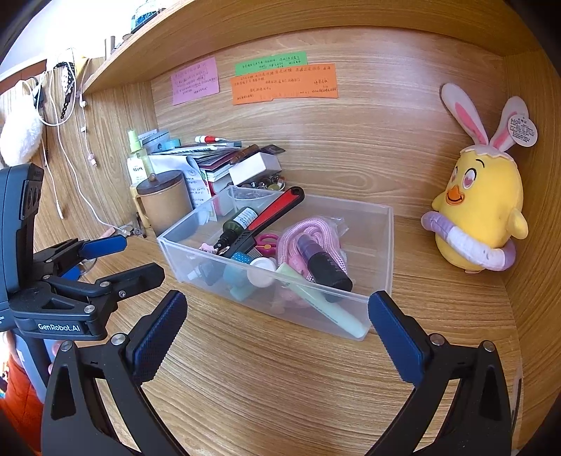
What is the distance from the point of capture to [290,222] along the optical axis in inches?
13.36

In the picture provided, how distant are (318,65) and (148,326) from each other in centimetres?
40.1

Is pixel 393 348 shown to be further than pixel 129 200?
No

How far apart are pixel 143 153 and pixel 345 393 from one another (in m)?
0.475

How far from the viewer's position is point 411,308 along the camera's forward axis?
0.675ft

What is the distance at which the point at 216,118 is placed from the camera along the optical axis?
0.414 m

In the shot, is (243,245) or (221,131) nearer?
(243,245)

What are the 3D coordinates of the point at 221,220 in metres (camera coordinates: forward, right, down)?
(0.346, -0.090, -0.021)

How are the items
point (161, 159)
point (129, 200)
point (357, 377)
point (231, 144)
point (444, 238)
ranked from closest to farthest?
point (357, 377) → point (444, 238) → point (161, 159) → point (231, 144) → point (129, 200)

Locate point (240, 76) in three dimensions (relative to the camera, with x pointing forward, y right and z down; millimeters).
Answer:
(340, -70, -305)

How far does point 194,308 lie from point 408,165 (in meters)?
0.396

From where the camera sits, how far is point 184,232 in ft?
0.910

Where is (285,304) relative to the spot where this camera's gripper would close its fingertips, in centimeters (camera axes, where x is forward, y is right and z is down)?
(6.9, 0.8, 3.1)

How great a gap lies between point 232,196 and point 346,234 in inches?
7.76

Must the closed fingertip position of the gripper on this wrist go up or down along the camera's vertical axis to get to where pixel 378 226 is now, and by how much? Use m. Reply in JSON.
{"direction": "up", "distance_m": 0.046}

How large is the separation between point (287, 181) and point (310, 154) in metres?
0.076

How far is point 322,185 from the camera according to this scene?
403 mm

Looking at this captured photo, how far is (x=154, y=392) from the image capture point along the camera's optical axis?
5.80 inches

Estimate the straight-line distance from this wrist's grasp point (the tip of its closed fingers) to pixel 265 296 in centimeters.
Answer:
8.0

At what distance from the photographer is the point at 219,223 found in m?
0.343

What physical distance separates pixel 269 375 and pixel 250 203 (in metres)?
0.266

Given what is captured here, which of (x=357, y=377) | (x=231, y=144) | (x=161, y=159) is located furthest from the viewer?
(x=231, y=144)

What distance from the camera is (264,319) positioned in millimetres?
225

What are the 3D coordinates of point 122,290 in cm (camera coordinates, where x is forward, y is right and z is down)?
(10.8, -9.7, 3.6)

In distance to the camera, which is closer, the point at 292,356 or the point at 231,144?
the point at 292,356

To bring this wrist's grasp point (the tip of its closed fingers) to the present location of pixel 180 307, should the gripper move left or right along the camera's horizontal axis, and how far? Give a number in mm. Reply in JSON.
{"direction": "left", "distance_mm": 50}

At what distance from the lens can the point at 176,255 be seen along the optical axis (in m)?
0.243
